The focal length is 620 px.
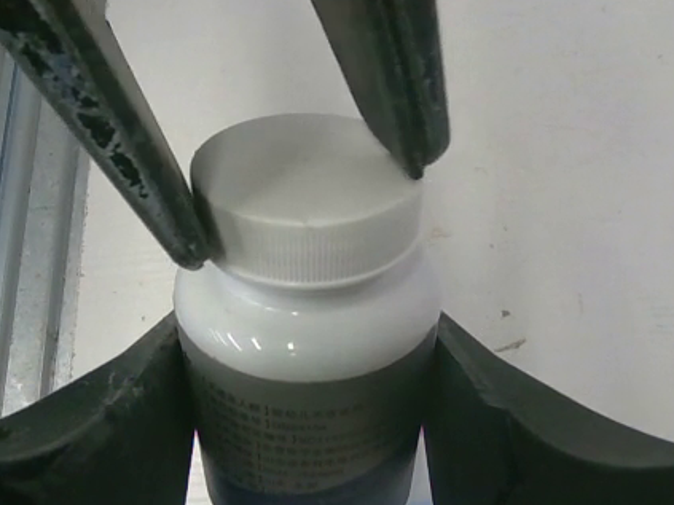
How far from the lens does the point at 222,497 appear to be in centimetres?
12.8

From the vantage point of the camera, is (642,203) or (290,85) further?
(290,85)

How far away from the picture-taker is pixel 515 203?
326mm

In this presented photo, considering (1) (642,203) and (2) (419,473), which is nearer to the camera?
(2) (419,473)

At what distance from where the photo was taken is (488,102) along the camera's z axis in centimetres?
34.4

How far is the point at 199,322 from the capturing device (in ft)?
0.342

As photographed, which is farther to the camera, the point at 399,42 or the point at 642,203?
the point at 642,203

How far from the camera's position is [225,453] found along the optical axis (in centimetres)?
11.7

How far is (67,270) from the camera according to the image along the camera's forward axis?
35.1cm

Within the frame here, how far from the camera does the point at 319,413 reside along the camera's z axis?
104mm

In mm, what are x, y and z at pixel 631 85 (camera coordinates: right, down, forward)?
(159, -90, 337)

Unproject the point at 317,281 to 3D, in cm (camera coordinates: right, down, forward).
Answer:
(-0.3, 0.4, 9.4)

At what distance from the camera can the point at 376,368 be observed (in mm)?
103

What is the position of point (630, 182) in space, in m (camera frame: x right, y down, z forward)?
(0.151, -0.036, 0.322)

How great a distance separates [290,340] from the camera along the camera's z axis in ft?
0.322

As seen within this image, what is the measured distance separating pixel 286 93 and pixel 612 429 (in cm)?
31.2

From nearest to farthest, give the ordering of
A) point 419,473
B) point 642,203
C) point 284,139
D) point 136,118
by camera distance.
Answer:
point 136,118
point 284,139
point 419,473
point 642,203

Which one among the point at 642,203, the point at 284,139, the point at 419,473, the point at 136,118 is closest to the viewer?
the point at 136,118

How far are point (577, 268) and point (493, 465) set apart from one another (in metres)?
0.248

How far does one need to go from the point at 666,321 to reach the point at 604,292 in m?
0.031

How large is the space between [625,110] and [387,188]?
0.285 meters

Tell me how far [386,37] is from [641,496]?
57mm
